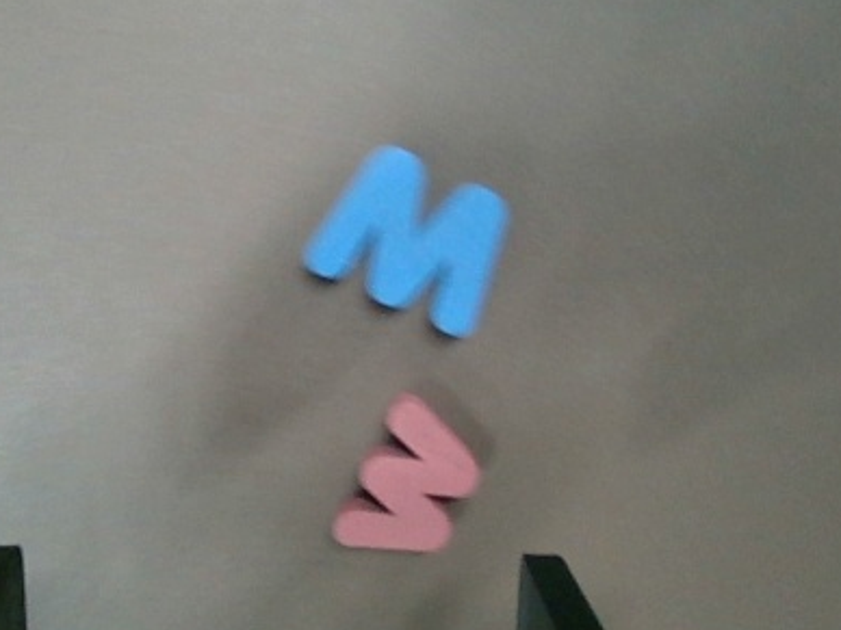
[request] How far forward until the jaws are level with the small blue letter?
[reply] 17 mm
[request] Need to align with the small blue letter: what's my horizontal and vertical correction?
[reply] 37 mm right, 66 mm up
